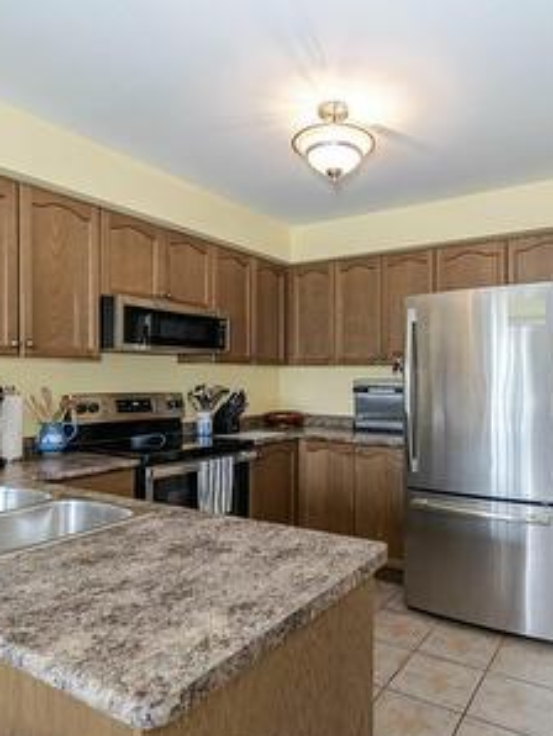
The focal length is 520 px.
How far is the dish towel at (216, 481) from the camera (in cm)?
279.9
